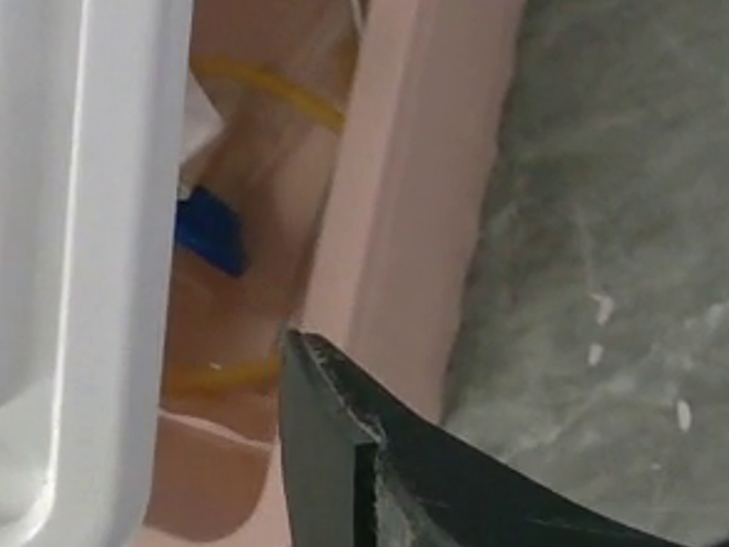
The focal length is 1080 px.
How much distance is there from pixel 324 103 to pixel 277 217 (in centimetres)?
4.6

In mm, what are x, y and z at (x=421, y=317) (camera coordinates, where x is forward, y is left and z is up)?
(327, -15, -12)

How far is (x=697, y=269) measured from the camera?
1.192 ft

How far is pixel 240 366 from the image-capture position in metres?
0.413

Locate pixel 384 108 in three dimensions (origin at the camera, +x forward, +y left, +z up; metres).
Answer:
(0.250, -0.003, 0.038)

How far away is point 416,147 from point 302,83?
14.4cm

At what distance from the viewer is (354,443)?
0.102 m

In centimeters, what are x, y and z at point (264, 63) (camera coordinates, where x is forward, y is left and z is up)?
(42.0, 4.0, 8.2)

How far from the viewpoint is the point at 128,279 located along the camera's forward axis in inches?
7.49

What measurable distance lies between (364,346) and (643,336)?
0.436 feet

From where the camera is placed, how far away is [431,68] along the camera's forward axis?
27.3 centimetres

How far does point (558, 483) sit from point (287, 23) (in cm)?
19.4

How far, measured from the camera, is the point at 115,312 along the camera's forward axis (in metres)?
0.191

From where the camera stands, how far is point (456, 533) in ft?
0.262

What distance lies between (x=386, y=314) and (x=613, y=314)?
0.375 feet

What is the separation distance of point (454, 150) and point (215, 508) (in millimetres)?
123

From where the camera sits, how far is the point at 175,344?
0.424 meters

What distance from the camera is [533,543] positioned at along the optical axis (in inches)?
3.03
